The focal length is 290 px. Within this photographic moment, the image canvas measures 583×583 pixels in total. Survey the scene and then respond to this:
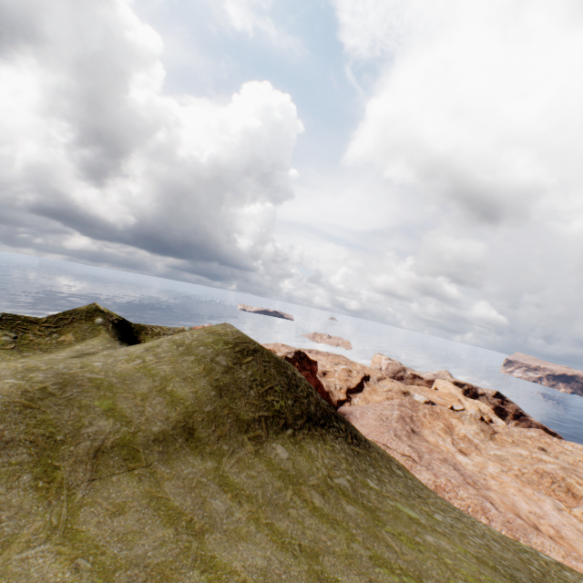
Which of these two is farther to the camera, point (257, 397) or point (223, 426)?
point (257, 397)

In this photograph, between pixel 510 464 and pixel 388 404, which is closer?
pixel 510 464

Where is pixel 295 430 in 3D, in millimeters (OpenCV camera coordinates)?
(274, 9286, 19484)

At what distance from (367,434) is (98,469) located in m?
34.4

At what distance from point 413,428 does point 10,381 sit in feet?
141

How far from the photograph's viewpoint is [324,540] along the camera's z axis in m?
11.8

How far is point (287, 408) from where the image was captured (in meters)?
20.8

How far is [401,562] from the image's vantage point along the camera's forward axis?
12.0 m

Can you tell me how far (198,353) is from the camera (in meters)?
21.5

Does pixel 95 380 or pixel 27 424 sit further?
pixel 95 380

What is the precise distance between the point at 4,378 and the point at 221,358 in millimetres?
11464

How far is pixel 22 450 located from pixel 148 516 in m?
5.47

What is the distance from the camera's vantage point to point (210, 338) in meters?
23.9

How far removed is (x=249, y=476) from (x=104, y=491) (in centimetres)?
618

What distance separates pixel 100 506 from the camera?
10172 mm

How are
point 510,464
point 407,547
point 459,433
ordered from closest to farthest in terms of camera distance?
point 407,547, point 510,464, point 459,433

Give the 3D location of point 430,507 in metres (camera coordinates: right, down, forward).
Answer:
(9.54, 14.86, 20.02)

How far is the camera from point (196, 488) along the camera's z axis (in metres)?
12.4

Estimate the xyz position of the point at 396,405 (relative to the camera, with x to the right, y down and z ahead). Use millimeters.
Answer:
(16987, 18457, 47062)

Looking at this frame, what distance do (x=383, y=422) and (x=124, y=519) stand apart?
38.8 meters

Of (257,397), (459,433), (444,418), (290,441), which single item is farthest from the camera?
(444,418)

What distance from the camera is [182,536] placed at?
9.98 meters

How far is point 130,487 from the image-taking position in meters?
11.4
